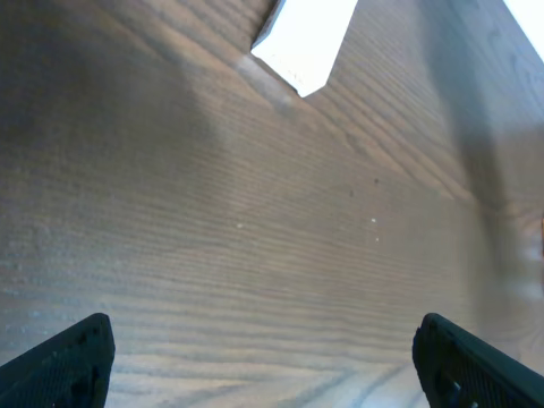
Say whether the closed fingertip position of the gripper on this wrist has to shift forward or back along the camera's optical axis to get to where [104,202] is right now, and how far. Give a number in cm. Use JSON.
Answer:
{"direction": "forward", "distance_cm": 8.6}

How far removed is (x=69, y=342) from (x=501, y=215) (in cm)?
59.5

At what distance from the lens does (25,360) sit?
2.63 inches

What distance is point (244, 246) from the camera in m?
0.236

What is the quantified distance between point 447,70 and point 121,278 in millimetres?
429

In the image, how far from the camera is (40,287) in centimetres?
16.2

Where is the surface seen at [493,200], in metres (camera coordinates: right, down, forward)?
(0.311, -0.006, 0.521)

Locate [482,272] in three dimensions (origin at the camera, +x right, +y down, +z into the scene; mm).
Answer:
(274, 90, 484)

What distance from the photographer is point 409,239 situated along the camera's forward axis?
14.54 inches

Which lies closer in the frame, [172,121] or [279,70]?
[172,121]

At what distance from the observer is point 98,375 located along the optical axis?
0.089 metres

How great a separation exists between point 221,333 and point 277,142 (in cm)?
13.1

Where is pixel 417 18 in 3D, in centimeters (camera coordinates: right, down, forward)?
(15.6, -19.9, 39.7)

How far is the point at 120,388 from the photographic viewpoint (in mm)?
183

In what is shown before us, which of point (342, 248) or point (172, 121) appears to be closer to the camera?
point (172, 121)

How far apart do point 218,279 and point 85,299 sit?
0.247ft

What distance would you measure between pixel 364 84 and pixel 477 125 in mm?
251

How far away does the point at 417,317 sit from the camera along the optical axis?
37.4cm

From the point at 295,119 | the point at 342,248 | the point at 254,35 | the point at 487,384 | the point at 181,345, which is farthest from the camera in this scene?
the point at 342,248

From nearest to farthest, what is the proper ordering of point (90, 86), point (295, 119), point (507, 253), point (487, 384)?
point (487, 384) → point (90, 86) → point (295, 119) → point (507, 253)

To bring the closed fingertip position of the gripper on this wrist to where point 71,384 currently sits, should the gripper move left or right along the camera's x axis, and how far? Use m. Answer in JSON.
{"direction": "left", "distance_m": 0.040}

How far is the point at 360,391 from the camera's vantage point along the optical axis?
31.0cm

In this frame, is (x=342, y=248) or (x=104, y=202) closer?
(x=104, y=202)

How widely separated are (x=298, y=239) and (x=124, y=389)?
0.144m

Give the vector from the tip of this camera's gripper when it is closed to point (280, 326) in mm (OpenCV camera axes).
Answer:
(9, 51, 159)

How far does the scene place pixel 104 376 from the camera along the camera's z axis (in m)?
0.094

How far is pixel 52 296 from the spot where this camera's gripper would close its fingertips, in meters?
0.119
